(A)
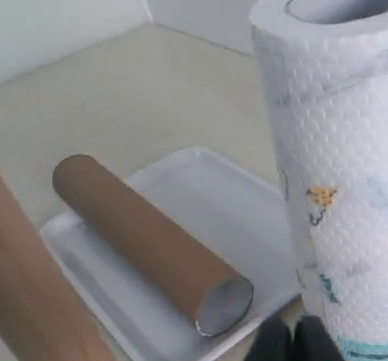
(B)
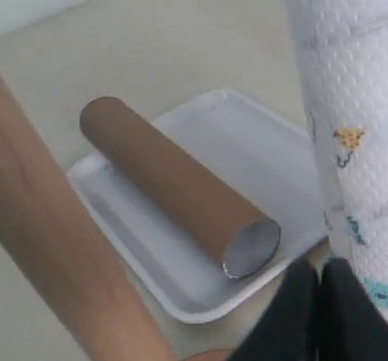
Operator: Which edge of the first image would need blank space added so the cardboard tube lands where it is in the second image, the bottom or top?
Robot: bottom
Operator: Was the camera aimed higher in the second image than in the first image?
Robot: no
